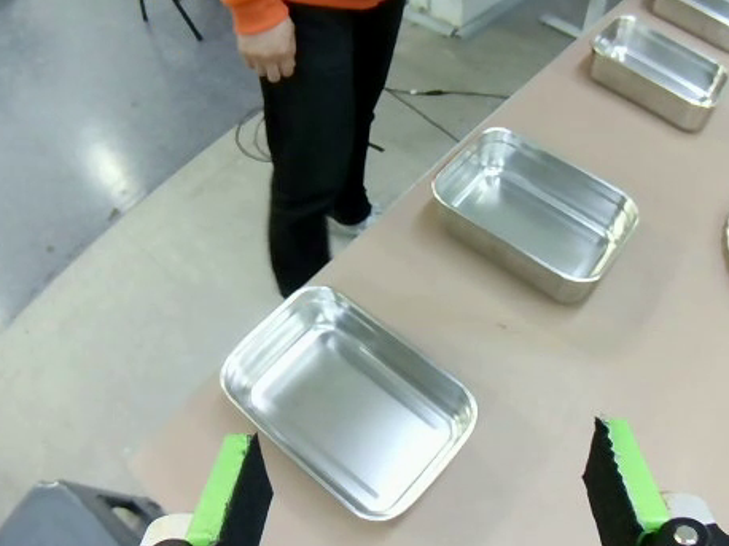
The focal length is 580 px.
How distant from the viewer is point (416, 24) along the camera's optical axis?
2.287 metres

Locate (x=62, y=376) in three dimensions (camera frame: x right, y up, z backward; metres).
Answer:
(-0.890, -0.298, -1.523)

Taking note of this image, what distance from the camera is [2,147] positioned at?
2083 mm

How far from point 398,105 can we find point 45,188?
1350 mm

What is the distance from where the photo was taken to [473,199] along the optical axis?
0.590m

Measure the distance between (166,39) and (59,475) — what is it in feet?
6.237

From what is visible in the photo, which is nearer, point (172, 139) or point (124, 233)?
point (124, 233)

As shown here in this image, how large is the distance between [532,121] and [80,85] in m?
2.258

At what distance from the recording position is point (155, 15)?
8.231ft

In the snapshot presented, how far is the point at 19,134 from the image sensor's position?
211.2 centimetres

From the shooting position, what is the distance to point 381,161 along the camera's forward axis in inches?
73.67

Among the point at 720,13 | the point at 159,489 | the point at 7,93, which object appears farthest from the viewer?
the point at 7,93

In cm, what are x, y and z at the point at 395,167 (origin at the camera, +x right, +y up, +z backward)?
(9.9, 34.1, -185.1)

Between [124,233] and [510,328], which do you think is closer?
[510,328]

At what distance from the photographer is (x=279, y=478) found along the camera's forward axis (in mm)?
451

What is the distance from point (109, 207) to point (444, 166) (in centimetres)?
160.8

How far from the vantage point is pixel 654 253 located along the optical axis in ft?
1.817

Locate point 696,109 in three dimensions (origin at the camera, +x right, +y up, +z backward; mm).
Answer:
(404, 204, -607)

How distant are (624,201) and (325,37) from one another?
22.60 inches

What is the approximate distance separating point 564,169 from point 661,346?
0.660 ft

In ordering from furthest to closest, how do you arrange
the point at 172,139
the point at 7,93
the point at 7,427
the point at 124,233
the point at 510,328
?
the point at 7,93, the point at 172,139, the point at 124,233, the point at 7,427, the point at 510,328

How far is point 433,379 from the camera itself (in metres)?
0.448

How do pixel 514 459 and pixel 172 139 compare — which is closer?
pixel 514 459
